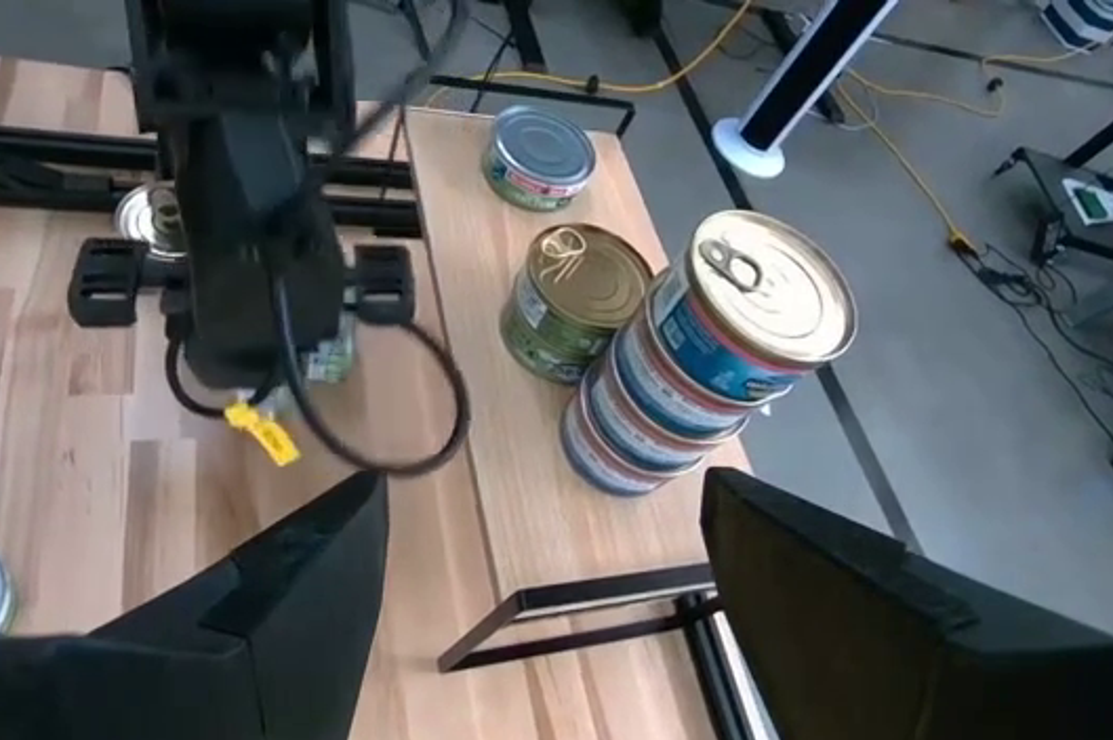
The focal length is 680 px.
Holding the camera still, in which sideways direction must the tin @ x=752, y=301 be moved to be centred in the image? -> left
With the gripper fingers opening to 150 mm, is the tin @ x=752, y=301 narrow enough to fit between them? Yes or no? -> yes
